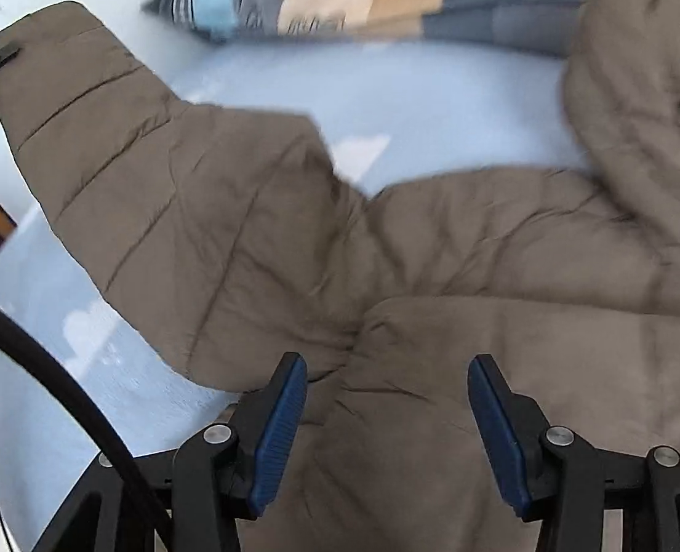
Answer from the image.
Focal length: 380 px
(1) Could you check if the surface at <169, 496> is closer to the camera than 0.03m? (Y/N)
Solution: N.
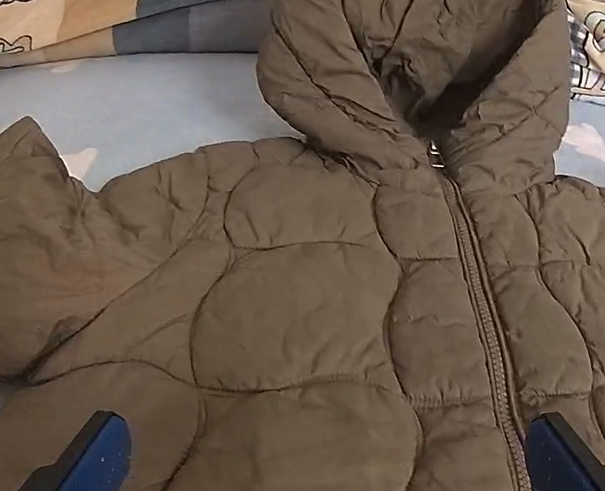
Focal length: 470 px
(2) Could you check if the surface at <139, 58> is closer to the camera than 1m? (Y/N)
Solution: Y.
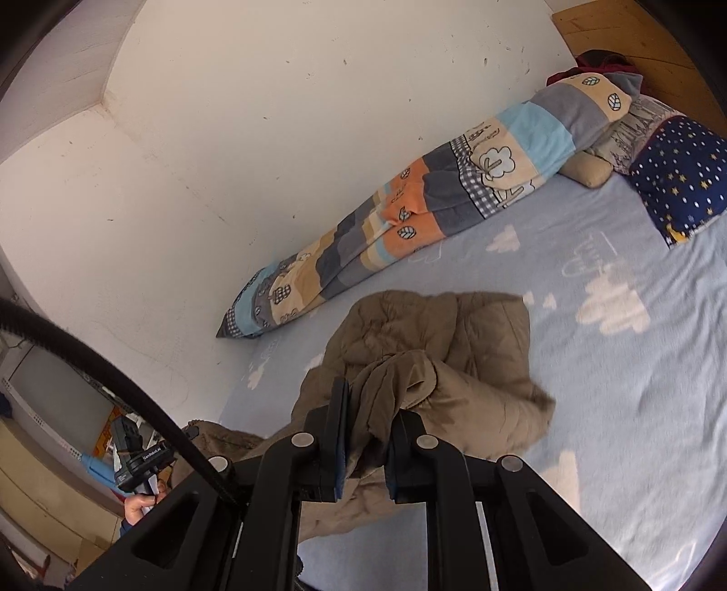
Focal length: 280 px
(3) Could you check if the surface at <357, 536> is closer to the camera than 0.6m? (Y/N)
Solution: Y.
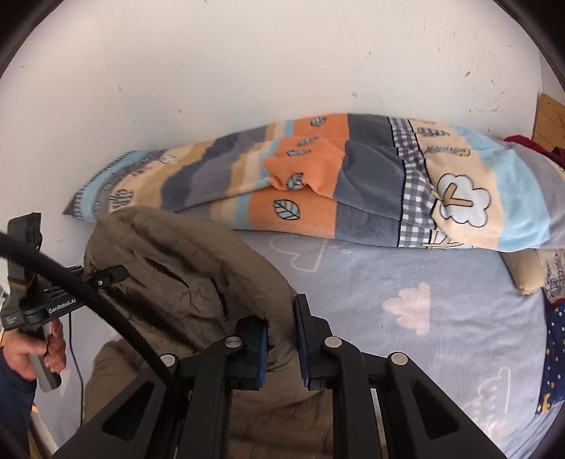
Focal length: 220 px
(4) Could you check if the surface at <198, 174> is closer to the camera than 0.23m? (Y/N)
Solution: N.
